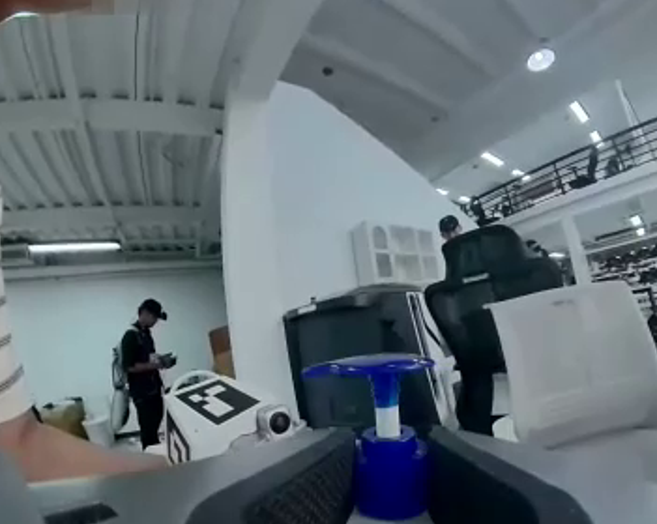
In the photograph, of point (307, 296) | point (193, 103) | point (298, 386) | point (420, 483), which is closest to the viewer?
point (420, 483)

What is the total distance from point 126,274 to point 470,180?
24.452ft

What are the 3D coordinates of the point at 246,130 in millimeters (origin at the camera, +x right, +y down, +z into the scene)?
(-505, -781, 1650)

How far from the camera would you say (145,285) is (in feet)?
13.510

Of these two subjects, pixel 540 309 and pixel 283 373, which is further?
pixel 283 373

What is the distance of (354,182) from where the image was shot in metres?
3.217

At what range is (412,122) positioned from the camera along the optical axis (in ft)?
20.590

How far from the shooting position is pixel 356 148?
134.39 inches

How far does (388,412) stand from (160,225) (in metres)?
4.101

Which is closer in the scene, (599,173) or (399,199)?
(399,199)

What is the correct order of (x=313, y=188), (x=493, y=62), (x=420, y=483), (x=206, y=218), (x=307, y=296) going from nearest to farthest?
(x=420, y=483) < (x=307, y=296) < (x=313, y=188) < (x=206, y=218) < (x=493, y=62)

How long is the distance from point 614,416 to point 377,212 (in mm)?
2978

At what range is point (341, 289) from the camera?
2720mm

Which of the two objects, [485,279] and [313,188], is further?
[313,188]

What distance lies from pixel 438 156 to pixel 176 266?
5.972 meters

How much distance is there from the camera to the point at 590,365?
1.715 feet

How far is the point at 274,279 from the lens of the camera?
1499mm

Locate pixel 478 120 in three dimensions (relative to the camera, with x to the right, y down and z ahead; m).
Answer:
(3.255, -3.336, 5.583)

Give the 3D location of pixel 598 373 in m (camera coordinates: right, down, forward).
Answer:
(0.707, 0.290, 0.504)

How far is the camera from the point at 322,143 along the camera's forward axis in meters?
3.161

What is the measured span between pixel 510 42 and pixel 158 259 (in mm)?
7379

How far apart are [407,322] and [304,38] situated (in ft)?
18.018

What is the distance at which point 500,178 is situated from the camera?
607.1 cm
